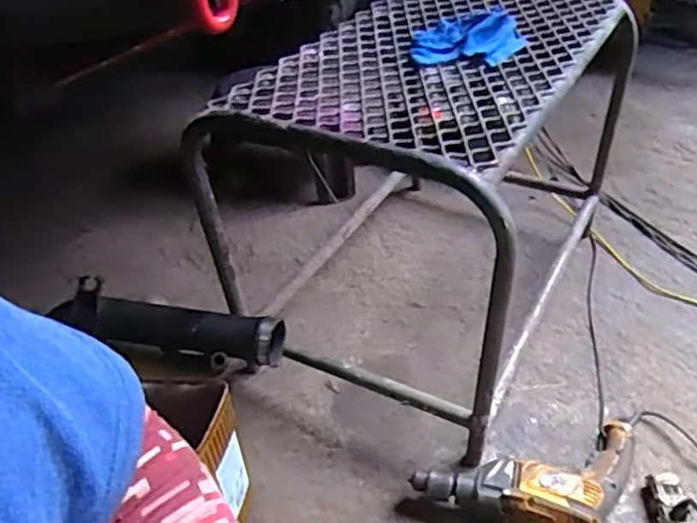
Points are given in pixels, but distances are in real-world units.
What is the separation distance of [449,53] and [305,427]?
61.8 centimetres

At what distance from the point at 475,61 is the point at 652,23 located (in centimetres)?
142.5

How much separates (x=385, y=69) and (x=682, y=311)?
2.479ft

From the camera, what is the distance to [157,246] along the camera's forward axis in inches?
57.36

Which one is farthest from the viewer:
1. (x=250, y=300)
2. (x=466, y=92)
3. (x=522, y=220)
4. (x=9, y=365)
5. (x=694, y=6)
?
(x=694, y=6)

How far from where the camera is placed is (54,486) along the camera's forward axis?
24.4 cm

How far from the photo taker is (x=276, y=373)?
1098 millimetres

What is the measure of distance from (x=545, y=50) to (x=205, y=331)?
65.5cm

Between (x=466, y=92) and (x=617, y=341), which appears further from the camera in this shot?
(x=617, y=341)

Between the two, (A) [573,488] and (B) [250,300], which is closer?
(A) [573,488]

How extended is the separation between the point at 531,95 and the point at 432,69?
0.515 ft

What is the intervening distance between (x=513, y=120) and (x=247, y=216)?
0.872 m

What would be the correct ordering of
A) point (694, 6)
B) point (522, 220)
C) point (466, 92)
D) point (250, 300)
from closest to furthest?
point (466, 92), point (250, 300), point (522, 220), point (694, 6)

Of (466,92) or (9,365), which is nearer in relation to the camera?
(9,365)

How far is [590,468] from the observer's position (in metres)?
0.856

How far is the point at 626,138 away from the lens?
5.342 feet

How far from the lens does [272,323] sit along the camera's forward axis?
962mm

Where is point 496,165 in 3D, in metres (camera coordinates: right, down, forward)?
(0.158, -0.102, 0.647)

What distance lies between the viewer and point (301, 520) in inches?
35.14

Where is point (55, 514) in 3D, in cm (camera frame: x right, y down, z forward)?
(-10.7, 9.4, 24.5)

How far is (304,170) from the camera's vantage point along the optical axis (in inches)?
60.13

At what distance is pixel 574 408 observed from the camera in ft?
3.268

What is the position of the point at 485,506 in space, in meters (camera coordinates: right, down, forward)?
(0.198, 0.352, 0.865)
